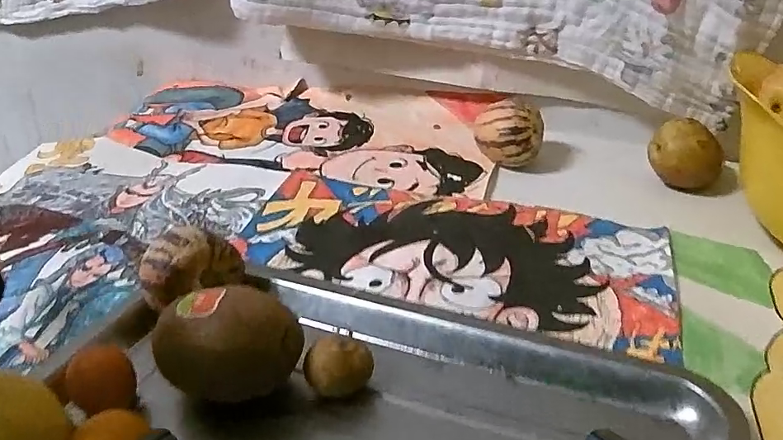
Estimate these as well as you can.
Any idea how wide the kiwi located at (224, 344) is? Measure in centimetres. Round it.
It measures about 6 cm.
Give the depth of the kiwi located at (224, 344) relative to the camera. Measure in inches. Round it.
Roughly 9 in from the viewpoint.
